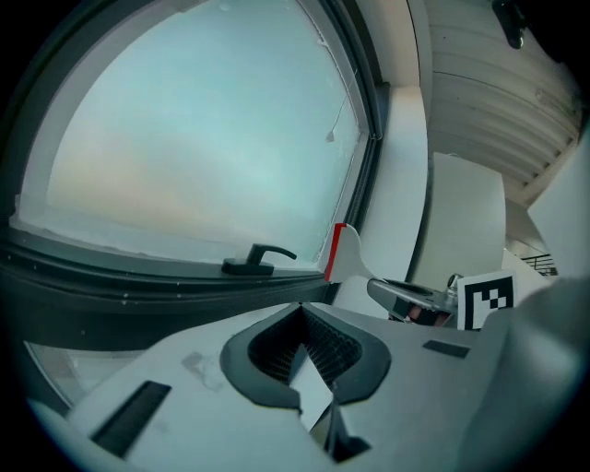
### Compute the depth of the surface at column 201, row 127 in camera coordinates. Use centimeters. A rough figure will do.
The camera sees the surface at column 201, row 127 at a depth of 15 centimeters.

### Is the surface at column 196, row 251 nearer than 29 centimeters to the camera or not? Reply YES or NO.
YES

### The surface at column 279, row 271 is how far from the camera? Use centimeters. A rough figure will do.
From the viewpoint of this photo, the surface at column 279, row 271 is 35 centimeters away.

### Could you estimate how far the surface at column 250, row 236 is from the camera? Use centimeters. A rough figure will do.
Relative to the camera, the surface at column 250, row 236 sits at a depth of 28 centimeters.

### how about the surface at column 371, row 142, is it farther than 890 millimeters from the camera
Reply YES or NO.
NO

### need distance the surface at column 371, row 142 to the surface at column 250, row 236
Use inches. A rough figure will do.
The direct distance between the surface at column 371, row 142 and the surface at column 250, row 236 works out to 29 inches.

